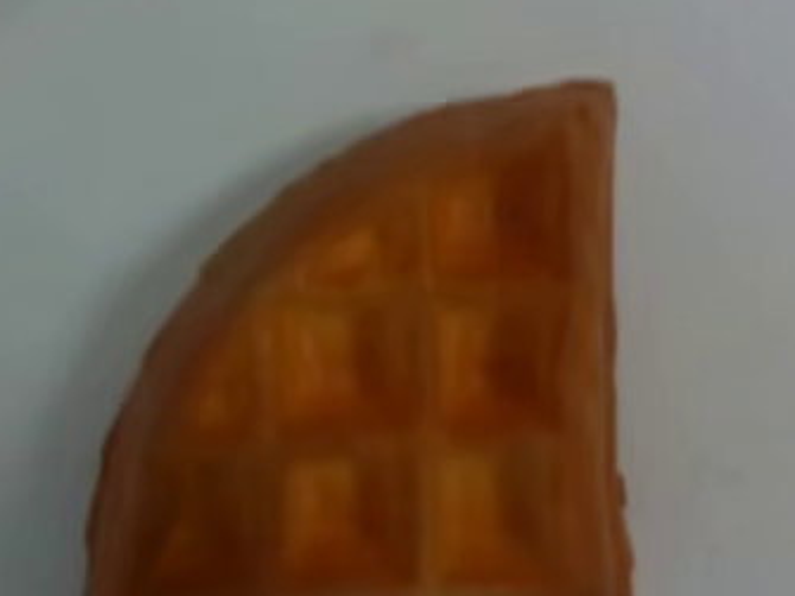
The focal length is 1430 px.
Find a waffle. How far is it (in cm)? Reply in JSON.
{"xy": [364, 428], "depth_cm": 20.6}
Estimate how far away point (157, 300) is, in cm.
23.3
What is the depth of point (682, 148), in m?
0.227
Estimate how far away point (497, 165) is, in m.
0.203
